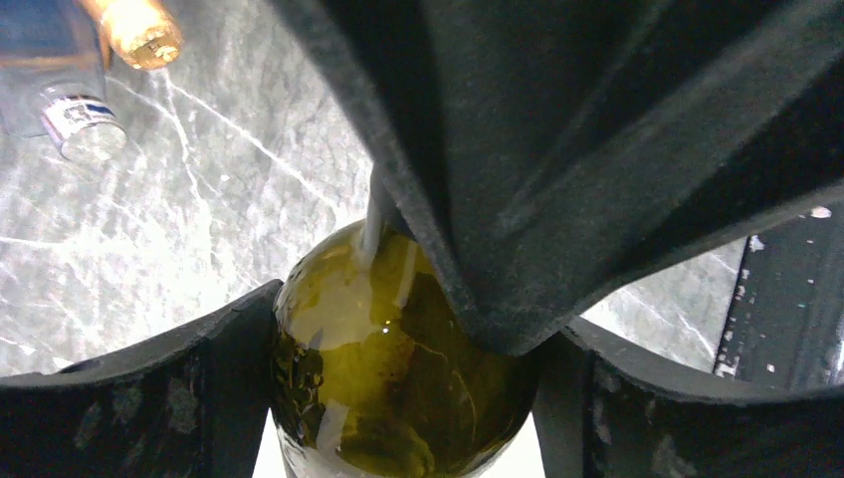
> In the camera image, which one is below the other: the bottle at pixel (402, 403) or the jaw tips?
the bottle at pixel (402, 403)
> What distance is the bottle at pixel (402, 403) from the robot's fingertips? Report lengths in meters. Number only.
0.063
